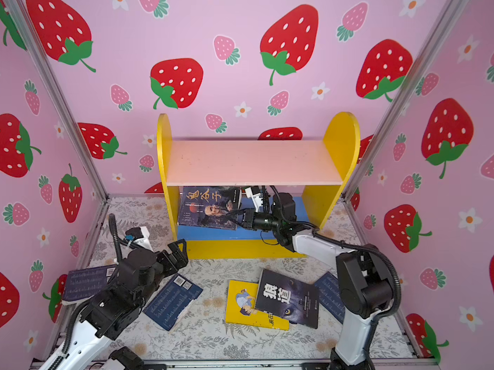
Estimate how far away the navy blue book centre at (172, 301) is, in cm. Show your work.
Endpoints: (155, 321), (189, 281)
True size ~ 17.6 cm
Size in pixels = sqrt((189 - 155)**2 + (321 - 281)**2) = 52 px
Focal length ~ 260 px
Distance = focal length * true size / size in pixels = 260 * 17.6 / 52 = 88.0 cm
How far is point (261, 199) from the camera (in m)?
0.851
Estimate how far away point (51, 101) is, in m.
0.885
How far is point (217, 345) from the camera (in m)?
0.816
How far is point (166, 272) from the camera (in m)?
0.628
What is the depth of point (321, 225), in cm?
85.5
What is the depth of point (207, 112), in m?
0.977
